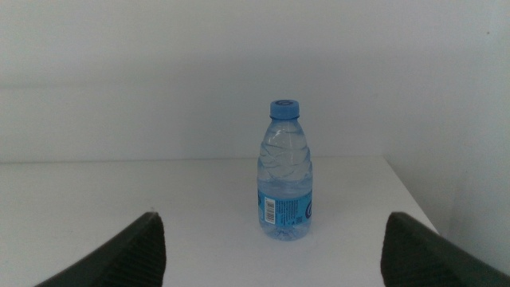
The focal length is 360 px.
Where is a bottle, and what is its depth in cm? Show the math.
Location: (284, 174)
Endpoints: (284, 100), (284, 240)
Apparent size = 240 − 100 = 140 px
True size ≈ 16.3 cm
Distance = focal length × true size / apparent size = 360 × 16.3 / 140 = 41.9 cm
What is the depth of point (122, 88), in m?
0.599
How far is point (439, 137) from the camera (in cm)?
61.5
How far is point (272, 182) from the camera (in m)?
0.400
